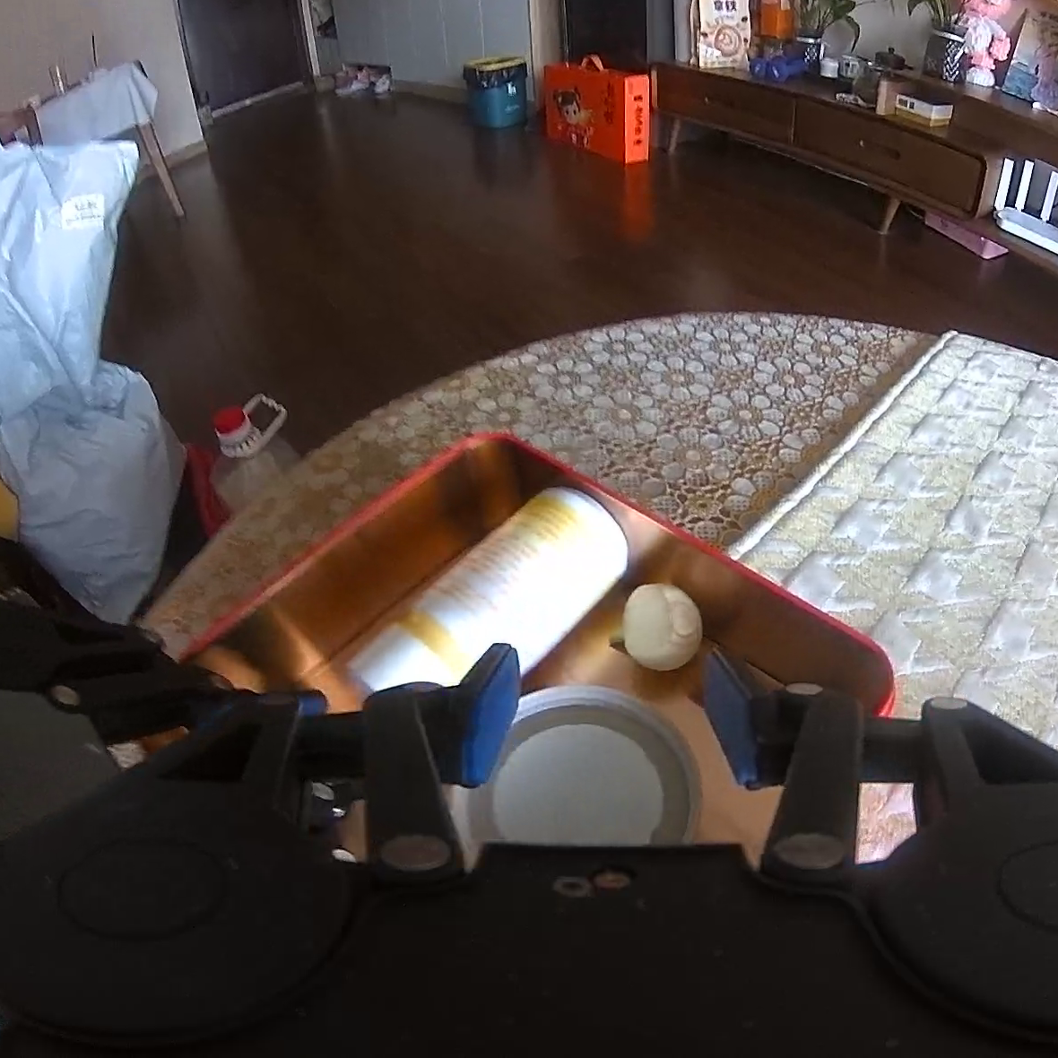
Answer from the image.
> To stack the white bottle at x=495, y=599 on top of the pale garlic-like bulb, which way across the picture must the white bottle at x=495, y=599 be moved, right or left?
Right
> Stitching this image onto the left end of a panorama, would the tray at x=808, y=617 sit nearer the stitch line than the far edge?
Yes
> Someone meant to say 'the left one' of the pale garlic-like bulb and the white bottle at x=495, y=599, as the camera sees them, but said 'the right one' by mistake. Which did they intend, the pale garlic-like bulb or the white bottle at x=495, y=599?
The white bottle
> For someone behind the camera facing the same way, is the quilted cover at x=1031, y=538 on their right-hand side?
Yes
